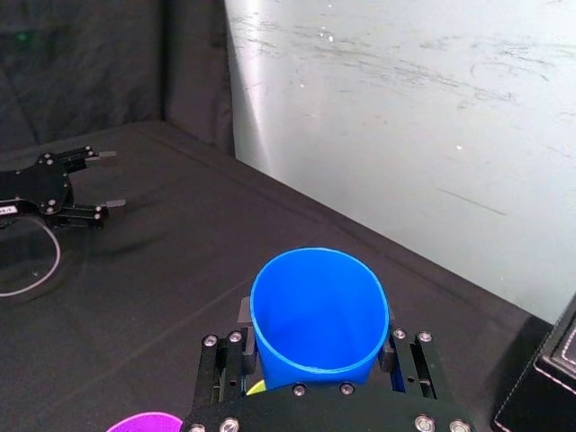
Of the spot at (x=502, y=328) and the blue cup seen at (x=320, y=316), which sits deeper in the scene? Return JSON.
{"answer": "spot at (x=502, y=328)"}
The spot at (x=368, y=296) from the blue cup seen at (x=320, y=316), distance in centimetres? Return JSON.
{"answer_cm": 3.2}
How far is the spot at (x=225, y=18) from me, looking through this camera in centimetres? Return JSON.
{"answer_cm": 88.3}
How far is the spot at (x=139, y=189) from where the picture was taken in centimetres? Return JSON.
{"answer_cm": 57.3}
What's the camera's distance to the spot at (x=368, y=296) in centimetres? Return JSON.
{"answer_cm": 17.1}
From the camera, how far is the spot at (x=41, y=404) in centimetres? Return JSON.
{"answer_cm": 28.7}
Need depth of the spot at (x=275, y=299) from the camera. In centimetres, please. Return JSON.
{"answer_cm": 18.1}
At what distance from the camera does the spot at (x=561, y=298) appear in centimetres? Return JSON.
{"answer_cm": 58.4}
